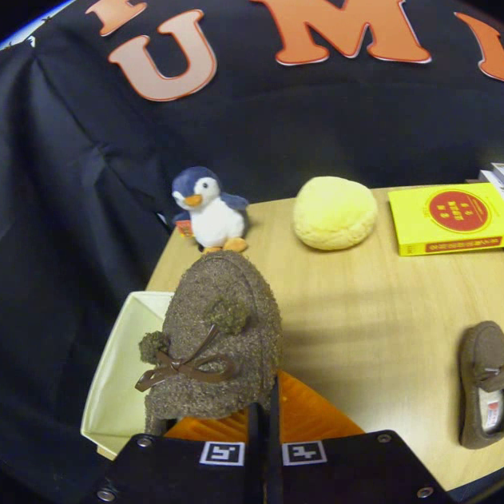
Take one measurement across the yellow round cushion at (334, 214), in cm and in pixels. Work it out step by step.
Physical span ≈ 16.0 cm
Edge pixels: (292, 214), (378, 214)
Span in the image = 378 − 292 = 86 px
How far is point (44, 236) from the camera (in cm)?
56.4
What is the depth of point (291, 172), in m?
0.655
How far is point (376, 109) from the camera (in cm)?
44.2
